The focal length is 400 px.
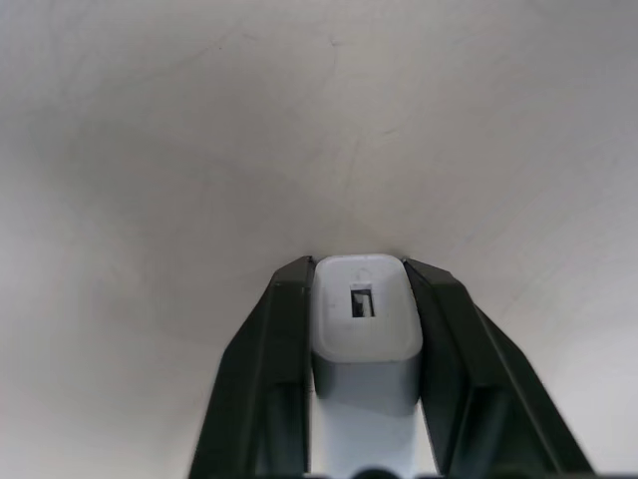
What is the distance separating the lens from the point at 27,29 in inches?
2.85

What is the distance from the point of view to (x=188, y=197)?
0.290 feet

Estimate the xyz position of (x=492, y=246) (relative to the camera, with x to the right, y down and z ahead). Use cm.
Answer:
(4.2, 0.1, 9.5)

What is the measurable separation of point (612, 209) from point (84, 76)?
11.8 cm

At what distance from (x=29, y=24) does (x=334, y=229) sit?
71mm

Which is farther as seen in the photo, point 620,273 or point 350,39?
point 620,273

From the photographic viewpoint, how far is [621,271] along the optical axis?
0.330 ft

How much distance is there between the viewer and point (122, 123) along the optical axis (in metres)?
0.08

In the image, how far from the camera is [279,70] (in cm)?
7.5

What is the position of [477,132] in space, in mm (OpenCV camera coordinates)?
(33, -23, 81)

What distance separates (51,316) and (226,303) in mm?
48

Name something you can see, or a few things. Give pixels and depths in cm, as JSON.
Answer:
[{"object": "white charger", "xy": [364, 325], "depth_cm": 8.5}]

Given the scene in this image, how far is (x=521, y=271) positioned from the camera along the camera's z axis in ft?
0.33

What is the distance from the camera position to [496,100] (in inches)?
3.06

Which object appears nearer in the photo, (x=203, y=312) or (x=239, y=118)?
(x=239, y=118)

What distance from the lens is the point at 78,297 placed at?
3.99 inches
